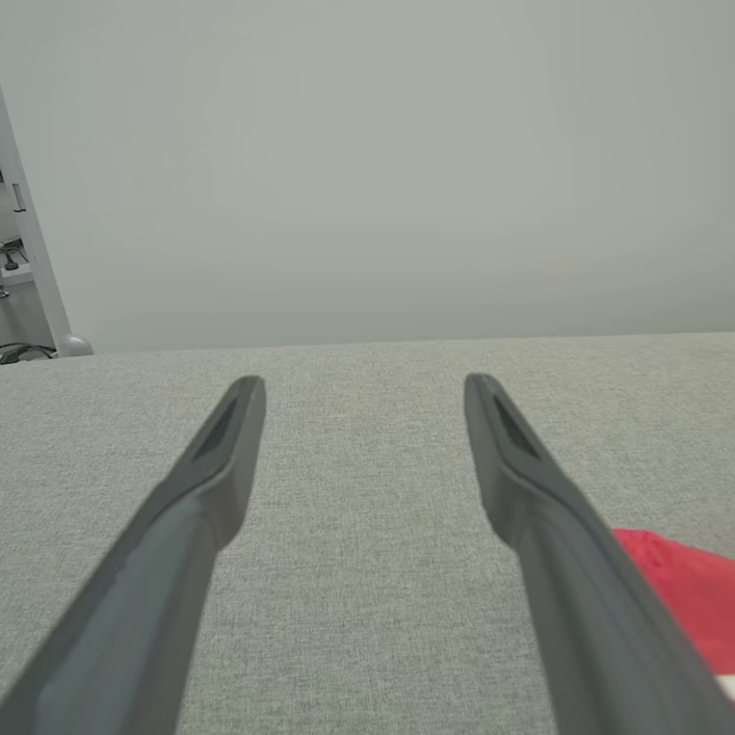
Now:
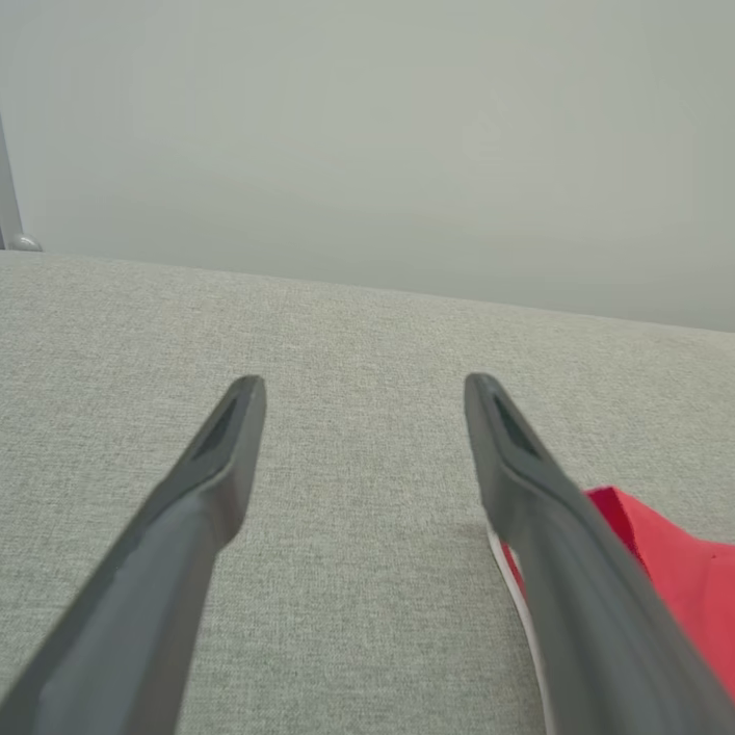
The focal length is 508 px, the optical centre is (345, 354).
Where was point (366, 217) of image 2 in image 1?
[385, 271]
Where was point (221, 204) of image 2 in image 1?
[249, 280]
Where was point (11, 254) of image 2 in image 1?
[70, 360]
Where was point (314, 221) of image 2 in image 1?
[337, 283]
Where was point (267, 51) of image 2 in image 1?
[273, 139]
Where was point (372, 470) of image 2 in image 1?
[433, 528]
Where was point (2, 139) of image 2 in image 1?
[44, 253]
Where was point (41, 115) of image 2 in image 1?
[77, 227]
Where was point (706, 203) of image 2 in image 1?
[716, 206]
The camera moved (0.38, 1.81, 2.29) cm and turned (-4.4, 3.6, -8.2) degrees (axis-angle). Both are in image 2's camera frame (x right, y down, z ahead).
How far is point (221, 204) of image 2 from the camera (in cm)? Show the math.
In image 1: (249, 280)
Lens distortion: small
Corrected for the turn = (249, 280) rotated by (4.4, -3.6, 8.2) degrees = (229, 223)
Parallax in y = 223 - 204 = 19 px
Pixels from centre = 223 - 354 = -131 px
Depth = (focal length · move down - pixels from centre · move ahead) / parallax = (508 · 1.81 - (-131) · 2.29) / 19 = (919.48 - (-299.99)) / 19 = 1219.47 / 19 = 64.2 cm
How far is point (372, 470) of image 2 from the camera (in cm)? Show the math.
In image 1: (433, 528)
Lens distortion: small
Corrected for the turn = (433, 528) rotated by (4.4, -3.6, 8.2) degrees = (377, 493)
Parallax in y = 493 - 470 = 23 px
Pixels from centre = 493 - 354 = 139 px
Depth = (focal length · move down - pixels from centre · move ahead) / parallax = (508 · 1.81 - 139 · 2.29) / 23 = (919.48 - 318.31) / 23 = 601.17 / 23 = 26.1 cm
